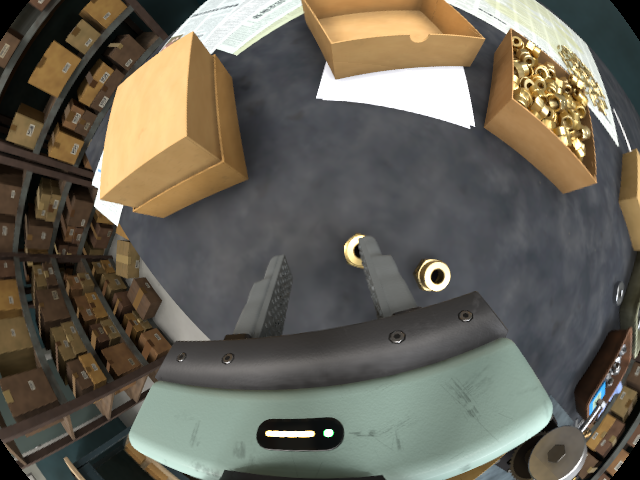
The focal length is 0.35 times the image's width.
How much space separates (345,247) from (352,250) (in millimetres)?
13

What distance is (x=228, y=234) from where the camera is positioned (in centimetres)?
21.4

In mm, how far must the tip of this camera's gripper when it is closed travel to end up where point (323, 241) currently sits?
51

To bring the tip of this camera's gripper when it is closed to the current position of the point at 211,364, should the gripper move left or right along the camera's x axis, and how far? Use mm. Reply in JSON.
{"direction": "left", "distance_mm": 37}

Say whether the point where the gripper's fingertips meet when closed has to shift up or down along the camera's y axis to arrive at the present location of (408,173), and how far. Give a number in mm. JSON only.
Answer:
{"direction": "up", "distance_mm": 75}

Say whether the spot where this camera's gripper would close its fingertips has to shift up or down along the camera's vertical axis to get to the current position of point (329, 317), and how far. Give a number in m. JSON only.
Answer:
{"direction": "down", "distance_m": 0.057}

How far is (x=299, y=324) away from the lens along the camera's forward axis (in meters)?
0.20

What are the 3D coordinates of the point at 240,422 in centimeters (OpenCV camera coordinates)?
(-1.9, 4.3, 3.9)

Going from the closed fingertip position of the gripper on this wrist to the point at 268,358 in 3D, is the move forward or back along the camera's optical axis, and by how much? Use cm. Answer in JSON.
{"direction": "back", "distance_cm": 9.5}

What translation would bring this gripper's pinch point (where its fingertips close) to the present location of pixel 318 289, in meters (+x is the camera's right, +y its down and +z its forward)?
(-0.004, 0.032, 0.048)

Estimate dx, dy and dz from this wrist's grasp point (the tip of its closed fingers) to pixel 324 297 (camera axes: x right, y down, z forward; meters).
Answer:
(0.001, 0.039, 0.047)

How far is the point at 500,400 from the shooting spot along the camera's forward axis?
0.089 ft

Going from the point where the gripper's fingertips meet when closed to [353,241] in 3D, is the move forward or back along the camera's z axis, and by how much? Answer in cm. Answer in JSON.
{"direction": "forward", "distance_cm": 2.3}

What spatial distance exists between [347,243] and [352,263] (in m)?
0.02

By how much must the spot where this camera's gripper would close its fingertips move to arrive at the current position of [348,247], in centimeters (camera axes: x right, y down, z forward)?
(1.9, -0.7, 2.3)

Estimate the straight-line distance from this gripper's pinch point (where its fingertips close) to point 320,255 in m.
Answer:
0.05

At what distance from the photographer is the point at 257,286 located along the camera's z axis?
12.0 cm

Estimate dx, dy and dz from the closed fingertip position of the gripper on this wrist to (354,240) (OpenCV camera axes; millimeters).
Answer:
(24, -12, 23)

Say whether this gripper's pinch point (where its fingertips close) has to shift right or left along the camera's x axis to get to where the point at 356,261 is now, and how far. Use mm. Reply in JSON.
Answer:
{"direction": "right", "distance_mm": 26}

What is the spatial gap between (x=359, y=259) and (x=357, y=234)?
2.4cm
